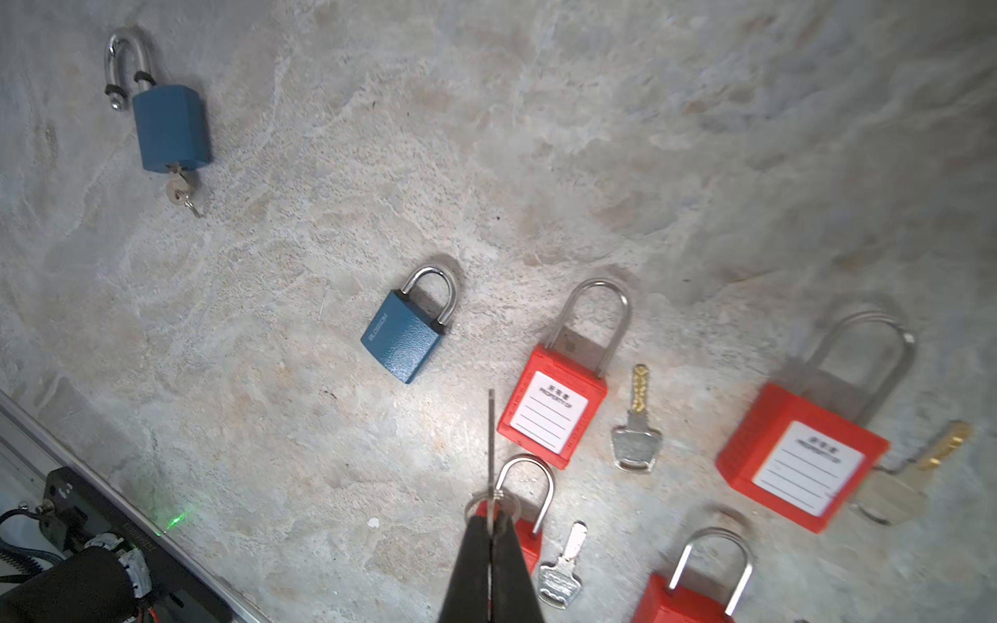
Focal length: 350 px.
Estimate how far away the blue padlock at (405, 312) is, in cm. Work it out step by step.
Actual span ~ 3.6 cm
Opposite edges: (386, 298), (441, 337)
Span in pixels = sqrt((441 - 386)**2 + (337 - 298)**2) = 67 px
Depth = focal length * actual span / span in pixels = 350 * 3.6 / 67 = 18.8 cm
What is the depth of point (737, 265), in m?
0.157
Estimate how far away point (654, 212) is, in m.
0.163
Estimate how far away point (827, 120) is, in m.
0.142
